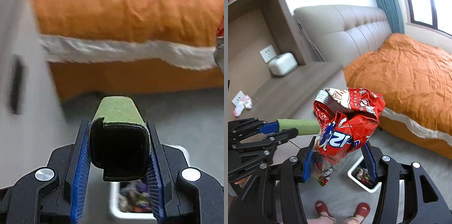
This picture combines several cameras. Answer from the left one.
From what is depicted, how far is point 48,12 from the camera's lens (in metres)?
0.62

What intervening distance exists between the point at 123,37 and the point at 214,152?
2.126 feet

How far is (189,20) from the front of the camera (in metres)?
0.65

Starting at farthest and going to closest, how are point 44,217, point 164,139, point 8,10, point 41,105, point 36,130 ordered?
point 164,139 → point 41,105 → point 36,130 → point 8,10 → point 44,217

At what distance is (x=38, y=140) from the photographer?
405mm

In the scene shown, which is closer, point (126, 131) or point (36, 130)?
point (126, 131)

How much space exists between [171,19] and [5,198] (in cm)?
67.3

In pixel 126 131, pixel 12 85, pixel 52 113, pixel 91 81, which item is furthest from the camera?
pixel 91 81

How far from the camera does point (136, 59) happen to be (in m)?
0.73

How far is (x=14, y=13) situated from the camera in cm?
23.1

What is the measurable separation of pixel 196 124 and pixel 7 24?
0.96 m

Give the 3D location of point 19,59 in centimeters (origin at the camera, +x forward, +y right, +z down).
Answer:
(30.5, -12.4, -6.7)

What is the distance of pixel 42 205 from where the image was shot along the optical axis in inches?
2.88

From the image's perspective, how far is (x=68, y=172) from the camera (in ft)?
0.28

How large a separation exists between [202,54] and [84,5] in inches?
15.08

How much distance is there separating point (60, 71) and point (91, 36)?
18.8cm

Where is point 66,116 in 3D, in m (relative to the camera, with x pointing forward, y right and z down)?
(1.053, -0.196, 0.021)

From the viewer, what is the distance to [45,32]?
2.068 ft

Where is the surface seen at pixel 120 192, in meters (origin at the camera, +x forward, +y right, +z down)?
(0.841, 0.030, 0.286)

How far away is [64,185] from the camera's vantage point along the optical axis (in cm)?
8.2

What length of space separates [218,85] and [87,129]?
99.2 cm

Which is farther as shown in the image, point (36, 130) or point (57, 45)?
point (57, 45)

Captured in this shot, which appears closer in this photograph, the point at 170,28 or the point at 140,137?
the point at 140,137
